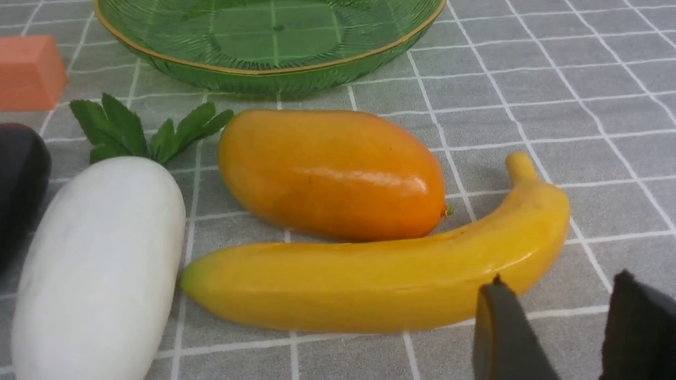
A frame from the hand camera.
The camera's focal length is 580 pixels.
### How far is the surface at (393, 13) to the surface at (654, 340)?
0.392 metres

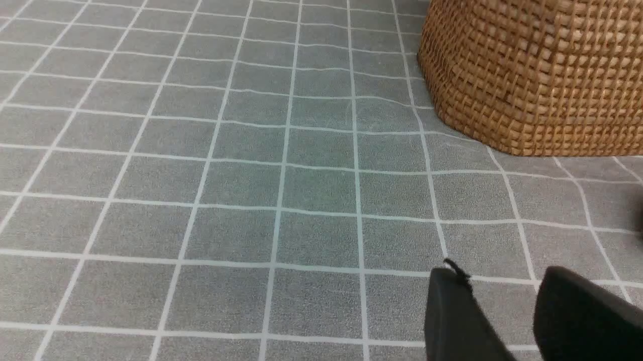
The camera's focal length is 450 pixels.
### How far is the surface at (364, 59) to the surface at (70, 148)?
0.243 metres

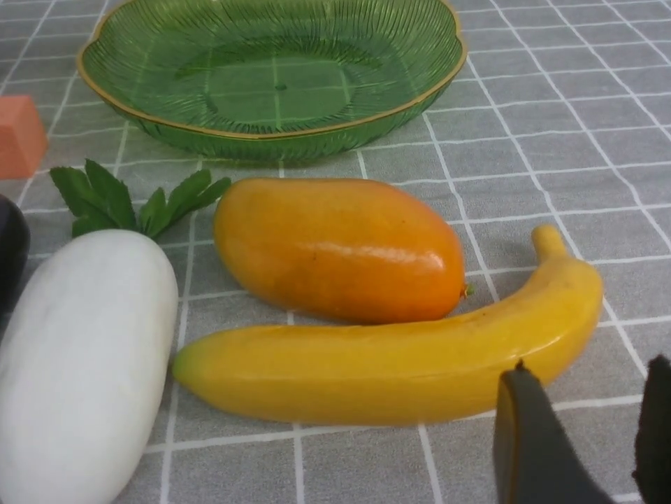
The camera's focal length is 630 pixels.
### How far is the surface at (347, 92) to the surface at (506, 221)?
0.167 metres

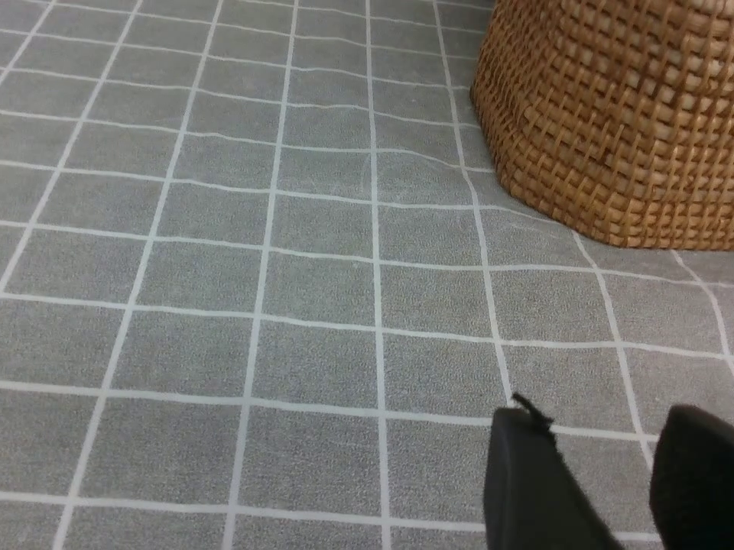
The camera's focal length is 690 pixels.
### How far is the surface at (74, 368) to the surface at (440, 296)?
0.145 metres

